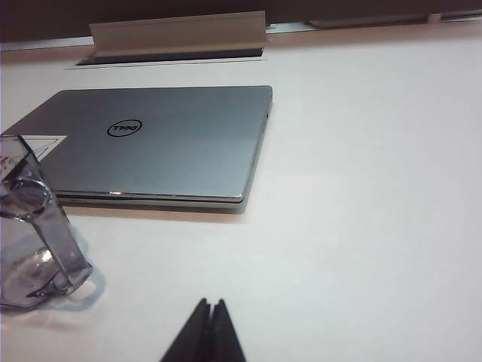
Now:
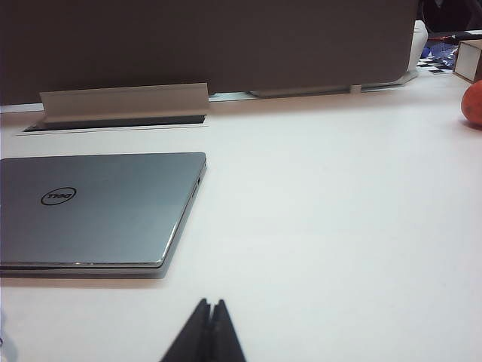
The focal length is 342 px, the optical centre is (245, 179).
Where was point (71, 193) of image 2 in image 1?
[137, 125]
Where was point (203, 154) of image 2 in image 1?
[270, 87]
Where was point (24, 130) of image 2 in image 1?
[76, 63]
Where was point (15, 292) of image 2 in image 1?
[94, 221]
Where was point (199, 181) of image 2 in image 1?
[267, 116]
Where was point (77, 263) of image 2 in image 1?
[156, 195]
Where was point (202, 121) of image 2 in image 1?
[260, 55]
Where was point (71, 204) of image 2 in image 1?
[139, 136]
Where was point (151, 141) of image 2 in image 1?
[209, 75]
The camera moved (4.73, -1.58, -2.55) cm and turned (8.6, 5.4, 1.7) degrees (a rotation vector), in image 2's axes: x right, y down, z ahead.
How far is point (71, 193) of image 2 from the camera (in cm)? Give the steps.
Match in image 1: (137, 125)
Lens distortion: small
Without the rotation = (137, 125) rotated by (-8.6, -5.4, -1.7) degrees = (101, 180)
Shift in x = 101 − 71 = 30 px
Pixels from centre = 101 − 245 = -144 px
Depth = (focal length × move right − pixels from centre × move ahead) ÷ shift = (342 × 4.73 − (-144) × (-2.55)) ÷ 30 = (1617.66 − 367.2) ÷ 30 = 1250.46 ÷ 30 = 41.7 cm
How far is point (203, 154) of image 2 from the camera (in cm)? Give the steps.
Match in image 1: (270, 87)
Lens distortion: small
Without the rotation = (270, 87) rotated by (-8.6, -5.4, -1.7) degrees = (236, 140)
Shift in x = 236 − 203 = 33 px
Pixels from centre = 236 − 245 = -9 px
Depth = (focal length × move right − pixels from centre × move ahead) ÷ shift = (342 × 4.73 − (-9) × (-2.55)) ÷ 33 = (1617.66 − 22.95) ÷ 33 = 1594.71 ÷ 33 = 48.3 cm
